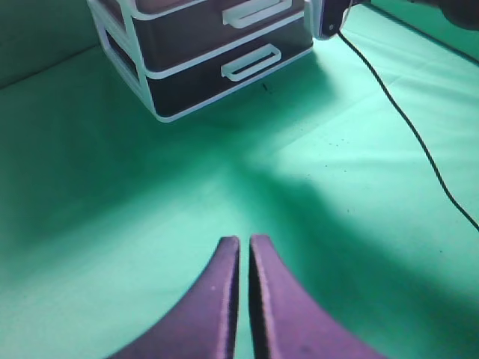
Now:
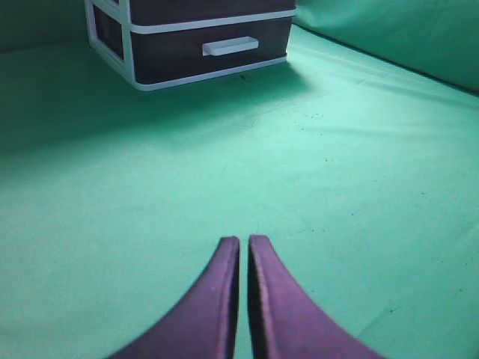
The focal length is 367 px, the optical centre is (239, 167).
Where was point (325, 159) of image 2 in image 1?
[348, 210]
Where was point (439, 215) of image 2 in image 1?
[454, 280]
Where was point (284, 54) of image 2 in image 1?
[310, 45]
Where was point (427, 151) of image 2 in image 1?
[454, 187]
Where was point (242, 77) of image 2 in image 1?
[264, 87]
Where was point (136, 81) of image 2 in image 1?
[157, 114]
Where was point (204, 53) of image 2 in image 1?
[223, 74]
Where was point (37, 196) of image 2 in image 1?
[87, 284]
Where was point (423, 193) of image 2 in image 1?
[442, 250]
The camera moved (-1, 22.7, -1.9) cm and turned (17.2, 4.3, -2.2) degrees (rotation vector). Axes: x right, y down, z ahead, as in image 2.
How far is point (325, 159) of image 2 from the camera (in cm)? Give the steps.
Match in image 1: (348, 210)
Lens distortion: small
Corrected for the turn = (348, 210) rotated by (-17.2, -4.3, 2.2) degrees = (322, 331)
Disparity in y = 331 - 159 = 172 px
Pixels from centre = 331 - 167 = 164 px
Depth = (focal length × move down - pixels from centre × move ahead) / disparity = (367 × 22.7 - 164 × (-1.9)) / 172 = (8330.9 - (-311.6)) / 172 = 8642.5 / 172 = 50.2 cm
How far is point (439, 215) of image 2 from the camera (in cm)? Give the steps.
Match in image 1: (454, 280)
Lens distortion: small
Corrected for the turn = (454, 280) rotated by (-17.2, -4.3, 2.2) degrees = (441, 418)
Disparity in y = 418 - 215 = 203 px
Pixels from centre = 418 - 167 = 251 px
Depth = (focal length × move down - pixels from centre × move ahead) / disparity = (367 × 22.7 - 251 × (-1.9)) / 203 = (8330.9 - (-476.9)) / 203 = 8807.8 / 203 = 43.4 cm
